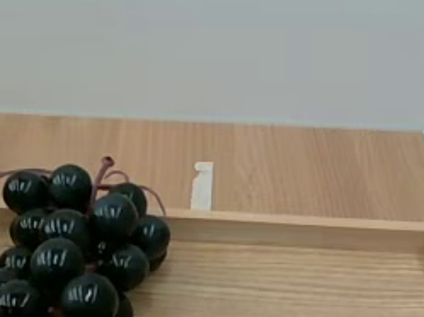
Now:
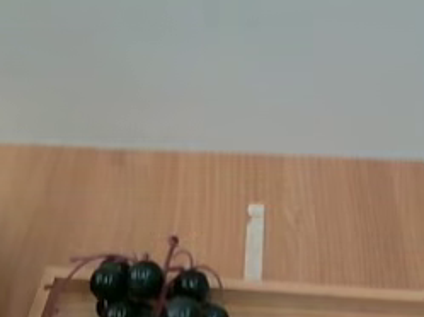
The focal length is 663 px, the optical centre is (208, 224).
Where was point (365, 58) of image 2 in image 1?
[319, 5]
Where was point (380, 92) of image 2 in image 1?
[336, 46]
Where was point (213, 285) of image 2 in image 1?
[154, 210]
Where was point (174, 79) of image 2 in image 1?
[116, 28]
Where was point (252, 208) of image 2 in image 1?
[200, 165]
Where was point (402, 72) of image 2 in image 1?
[359, 21]
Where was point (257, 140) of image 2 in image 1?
[206, 105]
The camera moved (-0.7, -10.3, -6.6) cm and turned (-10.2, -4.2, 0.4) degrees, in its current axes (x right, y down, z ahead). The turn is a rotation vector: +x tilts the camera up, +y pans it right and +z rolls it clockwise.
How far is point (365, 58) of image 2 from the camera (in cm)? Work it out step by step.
In image 1: (319, 5)
Lens distortion: small
With the camera's turn undone = (319, 5) rotated by (10.2, 4.2, -0.4) degrees = (379, -142)
Disparity in y = -142 - 58 = -200 px
Pixels from centre = -142 - 224 = -366 px
Depth = (focal length * move down - pixels from centre * move ahead) / disparity = (663 * (-10.3) - (-366) * (-6.6)) / (-200) = (-6828.9 - 2415.6) / (-200) = -9244.5 / (-200) = 46.2 cm
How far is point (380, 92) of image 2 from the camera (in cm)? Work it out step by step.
In image 1: (336, 46)
Lens distortion: small
With the camera's turn undone = (336, 46) rotated by (10.2, 4.2, -0.4) degrees = (396, -94)
Disparity in y = -94 - 92 = -186 px
Pixels from centre = -94 - 224 = -318 px
Depth = (focal length * move down - pixels from centre * move ahead) / disparity = (663 * (-10.3) - (-318) * (-6.6)) / (-186) = (-6828.9 - 2098.8) / (-186) = -8927.7 / (-186) = 48.0 cm
